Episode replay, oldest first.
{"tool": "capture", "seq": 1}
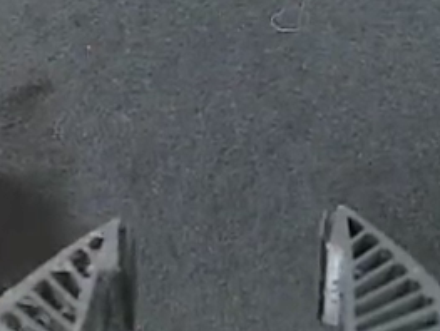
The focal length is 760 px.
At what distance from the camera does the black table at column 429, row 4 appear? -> approx. 26.0cm
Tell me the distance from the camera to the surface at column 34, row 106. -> approx. 26.6cm
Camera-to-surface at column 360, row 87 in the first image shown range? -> approx. 25.0cm
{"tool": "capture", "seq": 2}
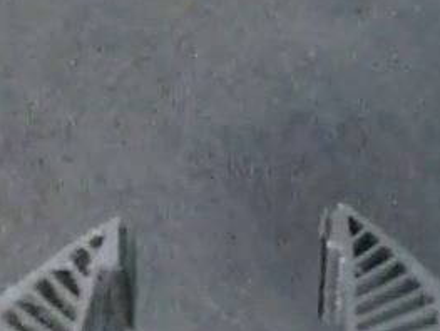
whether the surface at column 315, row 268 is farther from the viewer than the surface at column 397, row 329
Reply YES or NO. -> YES
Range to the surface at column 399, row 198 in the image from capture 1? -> approx. 23.1cm
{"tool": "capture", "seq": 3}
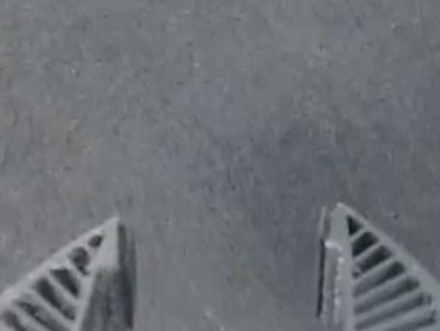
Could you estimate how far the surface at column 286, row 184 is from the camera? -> approx. 19.5cm
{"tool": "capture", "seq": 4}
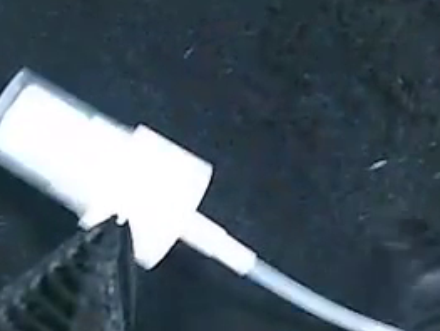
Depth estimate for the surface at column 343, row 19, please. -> approx. 15.9cm
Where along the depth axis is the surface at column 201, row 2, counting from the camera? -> approx. 15.2cm
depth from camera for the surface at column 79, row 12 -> approx. 14.7cm
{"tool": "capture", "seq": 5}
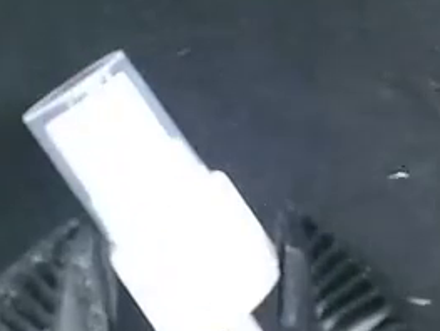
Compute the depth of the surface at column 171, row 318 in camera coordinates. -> approx. 12.3cm
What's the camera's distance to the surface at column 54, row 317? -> approx. 10.7cm
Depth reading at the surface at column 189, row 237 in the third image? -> approx. 19.3cm
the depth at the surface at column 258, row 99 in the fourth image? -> approx. 15.8cm
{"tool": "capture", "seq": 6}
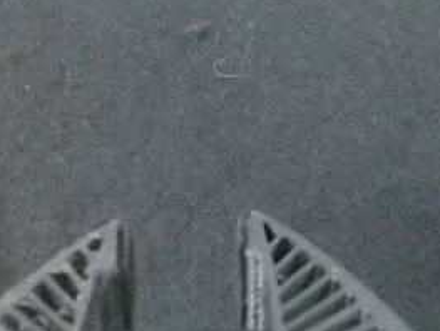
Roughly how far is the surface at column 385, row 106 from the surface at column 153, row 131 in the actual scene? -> approx. 7.7cm
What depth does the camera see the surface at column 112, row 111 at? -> approx. 25.8cm
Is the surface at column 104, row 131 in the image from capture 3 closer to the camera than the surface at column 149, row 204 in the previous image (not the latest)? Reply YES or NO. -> NO
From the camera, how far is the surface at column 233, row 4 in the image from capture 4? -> approx. 15.4cm
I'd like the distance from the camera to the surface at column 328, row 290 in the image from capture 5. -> approx. 11.3cm
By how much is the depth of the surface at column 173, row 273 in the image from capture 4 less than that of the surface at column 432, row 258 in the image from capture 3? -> 2.6cm
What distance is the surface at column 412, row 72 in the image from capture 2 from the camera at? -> approx. 19.9cm
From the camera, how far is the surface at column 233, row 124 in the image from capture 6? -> approx. 25.1cm
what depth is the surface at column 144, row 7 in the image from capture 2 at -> approx. 21.3cm
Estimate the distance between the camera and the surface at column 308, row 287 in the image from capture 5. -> approx. 11.5cm
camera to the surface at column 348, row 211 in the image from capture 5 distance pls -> approx. 15.1cm
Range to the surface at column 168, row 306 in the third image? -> approx. 18.8cm
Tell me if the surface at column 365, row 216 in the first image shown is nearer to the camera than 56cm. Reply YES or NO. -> YES
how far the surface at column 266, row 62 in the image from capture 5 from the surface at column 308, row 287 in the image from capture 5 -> approx. 4.5cm
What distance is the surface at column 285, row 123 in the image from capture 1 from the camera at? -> approx. 24.8cm
